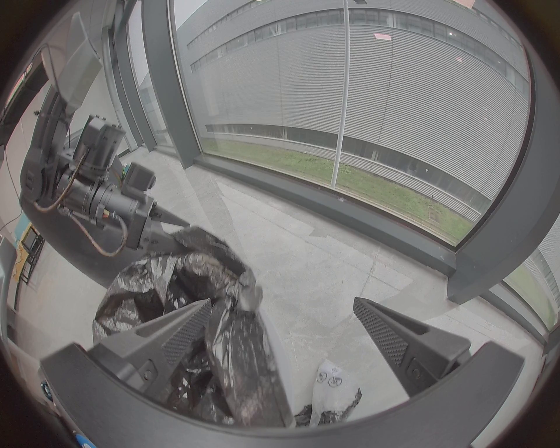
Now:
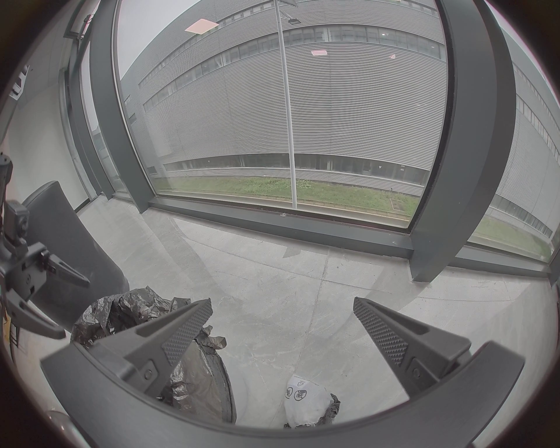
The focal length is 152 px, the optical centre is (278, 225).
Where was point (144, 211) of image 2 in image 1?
[188, 167]
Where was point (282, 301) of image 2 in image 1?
[328, 287]
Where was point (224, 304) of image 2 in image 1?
[269, 277]
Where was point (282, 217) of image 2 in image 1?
[339, 201]
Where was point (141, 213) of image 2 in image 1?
[184, 168]
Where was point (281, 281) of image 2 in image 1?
[330, 266]
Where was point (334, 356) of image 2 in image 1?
[365, 351]
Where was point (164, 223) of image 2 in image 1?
[210, 182]
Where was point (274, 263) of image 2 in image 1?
[325, 247]
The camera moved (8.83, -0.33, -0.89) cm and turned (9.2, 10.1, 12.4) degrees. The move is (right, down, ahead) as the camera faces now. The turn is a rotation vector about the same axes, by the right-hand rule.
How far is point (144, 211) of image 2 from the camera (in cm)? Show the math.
Match in image 1: (188, 167)
Lens distortion: too large to triangulate
Estimated depth ≈ 83.0 cm
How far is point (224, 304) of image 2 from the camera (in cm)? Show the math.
Match in image 1: (269, 277)
Lens distortion: too large to triangulate
Estimated depth ≈ 35.4 cm
